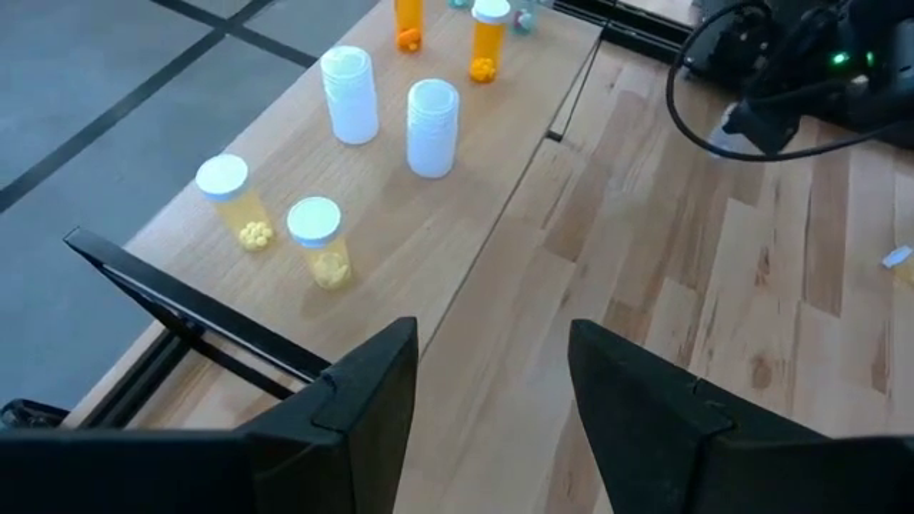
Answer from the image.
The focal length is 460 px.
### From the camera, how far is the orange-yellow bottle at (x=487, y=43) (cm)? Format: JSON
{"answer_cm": 35.5}

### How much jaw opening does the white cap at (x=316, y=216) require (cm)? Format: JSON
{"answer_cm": 2.6}

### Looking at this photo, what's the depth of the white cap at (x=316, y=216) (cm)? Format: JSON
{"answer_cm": 23.2}

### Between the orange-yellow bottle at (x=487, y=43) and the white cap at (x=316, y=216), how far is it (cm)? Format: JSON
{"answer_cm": 21.2}

